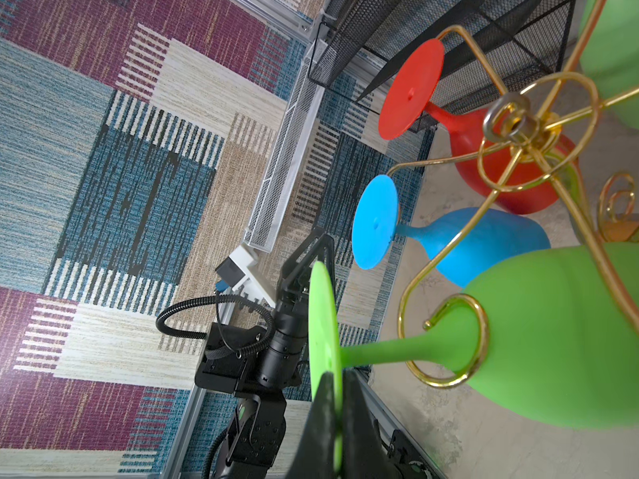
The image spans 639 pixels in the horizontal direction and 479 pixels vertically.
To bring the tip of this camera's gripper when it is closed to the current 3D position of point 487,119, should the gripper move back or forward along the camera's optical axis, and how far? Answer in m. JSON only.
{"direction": "forward", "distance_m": 0.036}

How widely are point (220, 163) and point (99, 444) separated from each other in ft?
1.988

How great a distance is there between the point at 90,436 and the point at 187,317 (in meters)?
0.277

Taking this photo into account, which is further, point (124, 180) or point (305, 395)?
point (305, 395)

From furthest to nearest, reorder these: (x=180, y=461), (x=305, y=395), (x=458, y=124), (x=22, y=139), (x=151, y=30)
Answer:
1. (x=305, y=395)
2. (x=180, y=461)
3. (x=151, y=30)
4. (x=22, y=139)
5. (x=458, y=124)

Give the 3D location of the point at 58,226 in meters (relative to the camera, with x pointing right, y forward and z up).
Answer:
(-0.494, 0.550, 0.023)

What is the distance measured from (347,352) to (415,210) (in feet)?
2.218

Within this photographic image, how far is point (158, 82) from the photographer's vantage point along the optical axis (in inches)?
22.98

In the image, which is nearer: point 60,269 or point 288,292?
point 288,292

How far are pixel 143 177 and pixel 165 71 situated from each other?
21.5 centimetres

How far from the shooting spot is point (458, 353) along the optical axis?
0.110 m

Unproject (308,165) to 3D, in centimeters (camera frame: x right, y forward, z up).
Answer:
(-2.6, 69.5, 17.8)

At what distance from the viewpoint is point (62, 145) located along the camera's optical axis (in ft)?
1.782

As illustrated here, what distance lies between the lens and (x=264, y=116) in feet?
2.151

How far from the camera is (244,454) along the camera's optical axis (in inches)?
13.74

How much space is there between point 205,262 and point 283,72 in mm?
465

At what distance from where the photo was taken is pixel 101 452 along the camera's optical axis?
1.965 feet

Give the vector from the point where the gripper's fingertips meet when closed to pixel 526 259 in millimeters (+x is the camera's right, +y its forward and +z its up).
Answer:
(94, 28, 40)

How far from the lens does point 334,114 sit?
0.707 metres

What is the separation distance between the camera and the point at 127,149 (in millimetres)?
575

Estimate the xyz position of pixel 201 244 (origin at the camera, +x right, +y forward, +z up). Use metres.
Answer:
(-0.264, 0.630, -0.011)

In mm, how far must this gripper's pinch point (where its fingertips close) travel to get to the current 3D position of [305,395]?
731

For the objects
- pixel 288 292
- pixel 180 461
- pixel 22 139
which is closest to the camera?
pixel 288 292

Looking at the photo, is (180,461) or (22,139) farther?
(180,461)

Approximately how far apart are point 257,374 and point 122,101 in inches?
22.25

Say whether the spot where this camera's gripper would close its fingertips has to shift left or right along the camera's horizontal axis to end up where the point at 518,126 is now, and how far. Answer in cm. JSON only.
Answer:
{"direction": "right", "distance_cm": 9.3}

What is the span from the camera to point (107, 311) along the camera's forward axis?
23.01 inches
